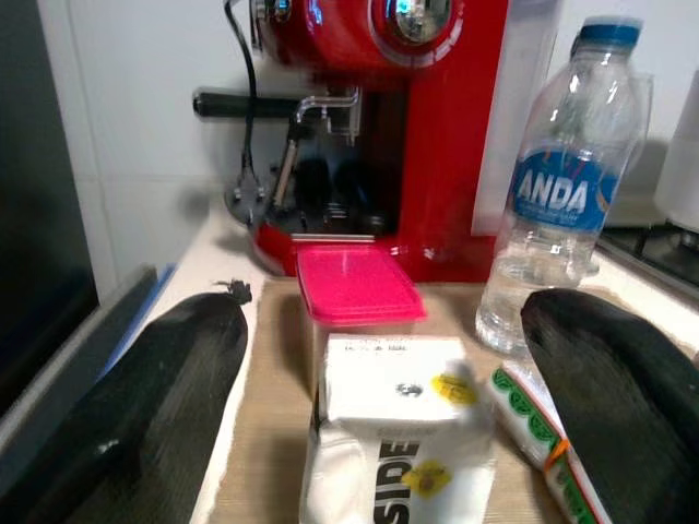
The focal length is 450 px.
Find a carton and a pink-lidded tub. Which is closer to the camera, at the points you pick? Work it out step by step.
Carton: pixel (399, 437), depth ≈ 12.1 cm
Pink-lidded tub: pixel (356, 297), depth ≈ 25.0 cm
Compare the depths: 12.1 < 25.0
Closer to the camera: carton
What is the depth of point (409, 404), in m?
0.124
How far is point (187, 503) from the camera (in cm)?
7.1
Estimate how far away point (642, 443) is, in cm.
6.4
